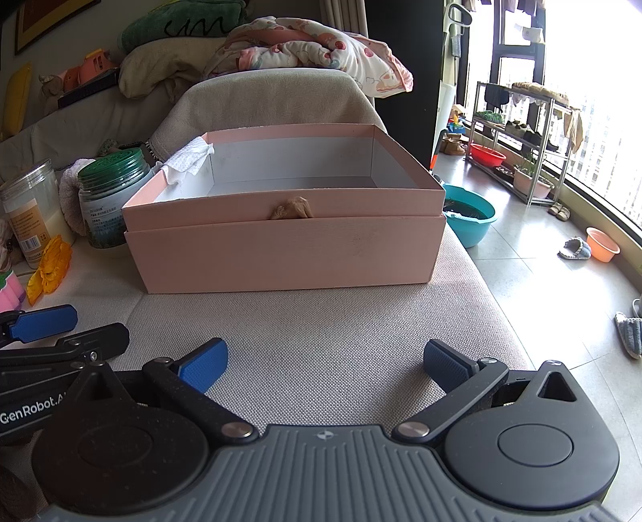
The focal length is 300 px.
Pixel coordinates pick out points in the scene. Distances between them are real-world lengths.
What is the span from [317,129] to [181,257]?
216mm

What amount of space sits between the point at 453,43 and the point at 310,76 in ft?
10.719

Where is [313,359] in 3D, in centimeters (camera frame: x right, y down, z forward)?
(-0.6, 4.6, 14.9)

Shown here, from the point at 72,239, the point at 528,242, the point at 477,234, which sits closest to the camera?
the point at 72,239

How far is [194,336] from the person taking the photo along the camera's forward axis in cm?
15.8

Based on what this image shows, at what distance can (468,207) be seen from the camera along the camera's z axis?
128.4 cm

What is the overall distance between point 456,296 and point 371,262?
63 millimetres

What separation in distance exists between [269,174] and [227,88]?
15.4 cm

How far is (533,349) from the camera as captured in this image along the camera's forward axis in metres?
0.775

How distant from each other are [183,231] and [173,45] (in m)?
0.954

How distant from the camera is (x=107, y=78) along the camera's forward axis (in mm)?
715

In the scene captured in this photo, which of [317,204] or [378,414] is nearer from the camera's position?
[378,414]

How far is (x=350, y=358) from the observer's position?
0.495 ft

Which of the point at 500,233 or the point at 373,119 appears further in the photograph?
the point at 500,233

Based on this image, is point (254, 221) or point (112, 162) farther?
point (112, 162)

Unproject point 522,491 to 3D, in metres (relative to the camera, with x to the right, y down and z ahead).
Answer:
(0.034, 0.039, 0.033)

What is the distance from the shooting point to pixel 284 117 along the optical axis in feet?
1.204

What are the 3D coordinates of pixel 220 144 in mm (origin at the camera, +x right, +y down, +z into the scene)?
(-116, -140, 301)

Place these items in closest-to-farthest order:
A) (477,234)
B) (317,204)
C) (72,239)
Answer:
1. (317,204)
2. (72,239)
3. (477,234)

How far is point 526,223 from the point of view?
55.39 inches

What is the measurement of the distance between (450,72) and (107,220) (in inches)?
142.60

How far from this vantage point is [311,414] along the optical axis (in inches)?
4.94

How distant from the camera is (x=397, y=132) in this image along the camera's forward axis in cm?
89.3
